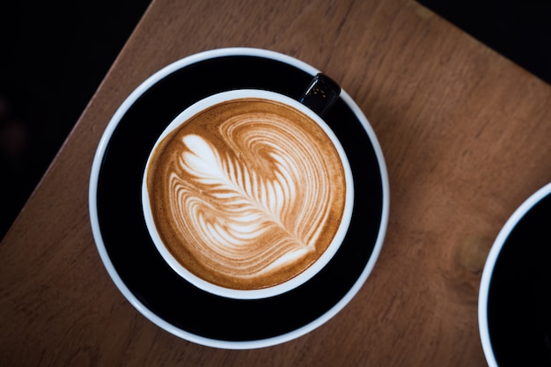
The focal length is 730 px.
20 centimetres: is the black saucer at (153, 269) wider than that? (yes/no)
no

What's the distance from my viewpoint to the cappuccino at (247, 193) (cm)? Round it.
around 34 centimetres

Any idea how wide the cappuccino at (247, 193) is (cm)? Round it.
around 9 centimetres

